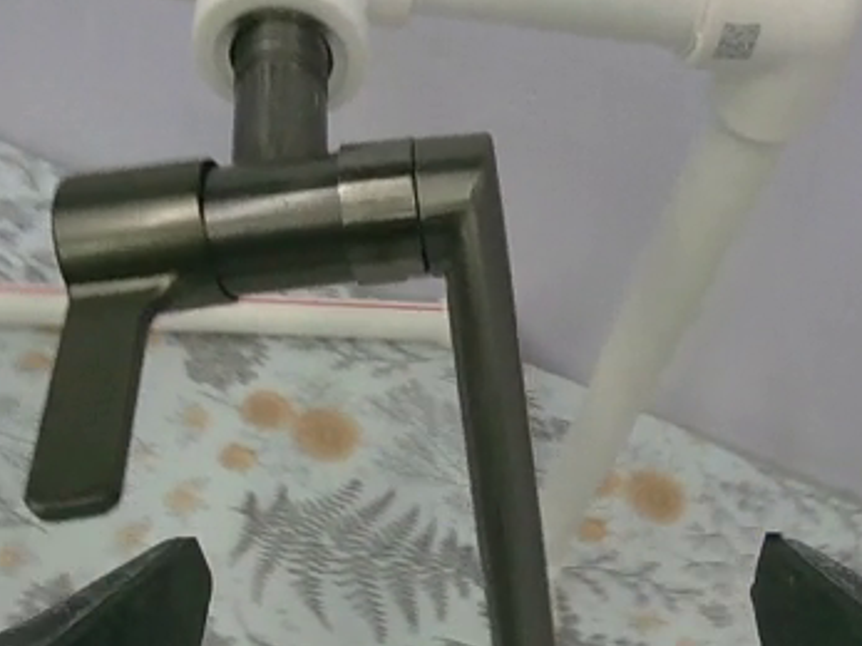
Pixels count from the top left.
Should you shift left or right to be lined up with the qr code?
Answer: That's right.
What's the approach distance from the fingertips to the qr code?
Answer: Roughly 0.160 m.
